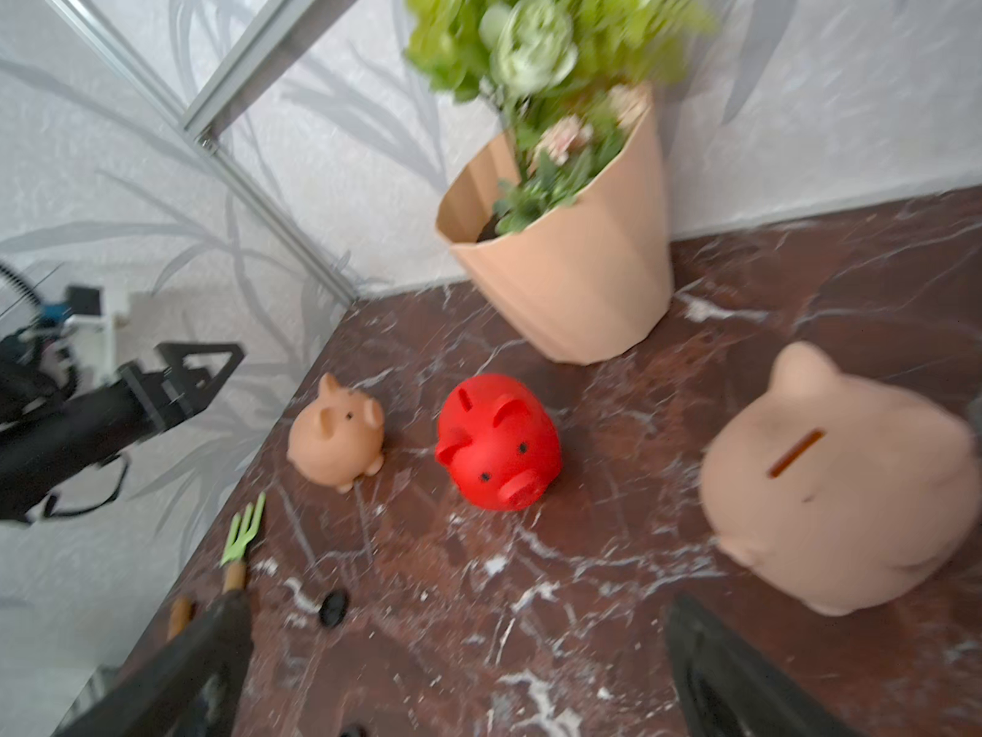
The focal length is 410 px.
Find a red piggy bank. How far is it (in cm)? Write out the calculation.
Position in the image: (496, 441)
Endpoints: (455, 387), (538, 499)
Span in the image = sqrt((538 - 455)**2 + (499 - 387)**2) = 139 px
Real span ~ 11.1 cm
Distance = focal length * real span / span in the image = 410 * 11.1 / 139 = 32.7 cm
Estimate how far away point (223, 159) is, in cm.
74.9
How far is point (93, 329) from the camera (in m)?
0.380
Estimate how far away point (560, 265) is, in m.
0.321
